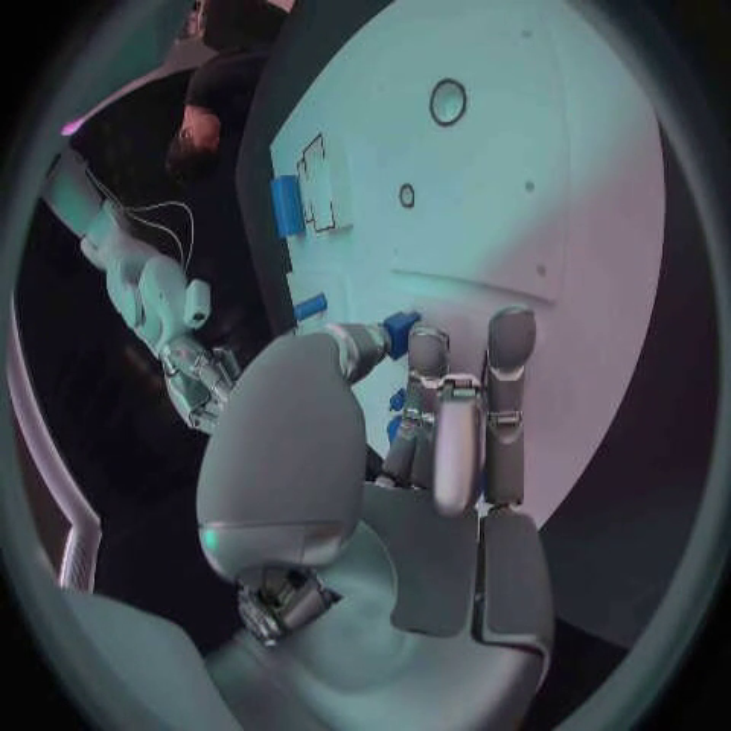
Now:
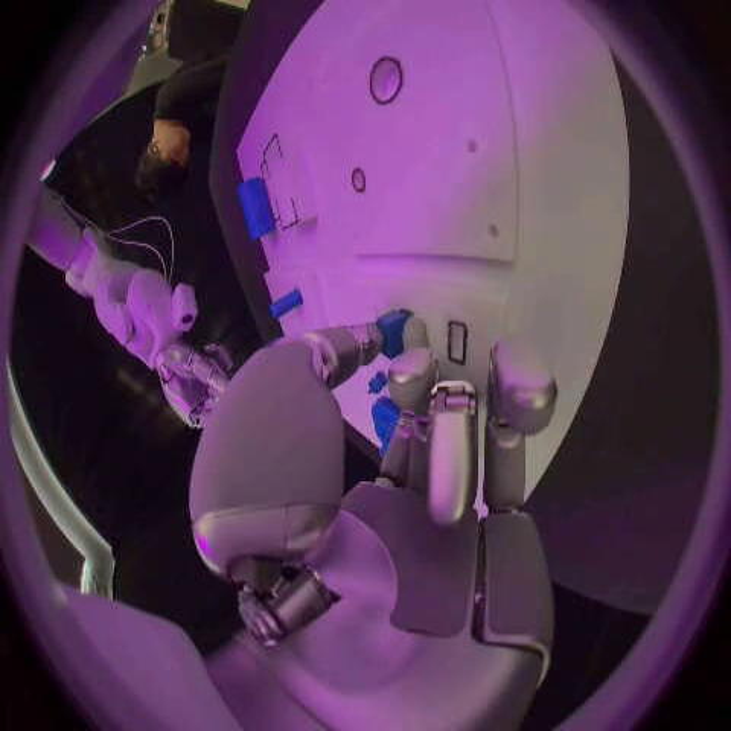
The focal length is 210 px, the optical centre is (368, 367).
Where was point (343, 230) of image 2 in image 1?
[383, 244]
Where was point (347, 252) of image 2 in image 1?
[385, 266]
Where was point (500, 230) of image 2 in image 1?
[547, 271]
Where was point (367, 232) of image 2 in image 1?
[410, 250]
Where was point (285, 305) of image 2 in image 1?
[309, 309]
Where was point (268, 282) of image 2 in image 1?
[290, 283]
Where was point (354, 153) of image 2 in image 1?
[405, 167]
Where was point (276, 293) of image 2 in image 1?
[299, 295]
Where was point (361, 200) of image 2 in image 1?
[408, 216]
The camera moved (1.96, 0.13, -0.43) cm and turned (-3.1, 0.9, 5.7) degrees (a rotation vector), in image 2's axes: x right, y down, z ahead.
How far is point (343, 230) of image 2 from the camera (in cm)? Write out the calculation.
In image 1: (383, 244)
Lens distortion: too large to triangulate
Depth ≈ 14.4 cm
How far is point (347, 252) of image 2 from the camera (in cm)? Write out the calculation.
In image 1: (385, 266)
Lens distortion: too large to triangulate
Depth ≈ 15.1 cm
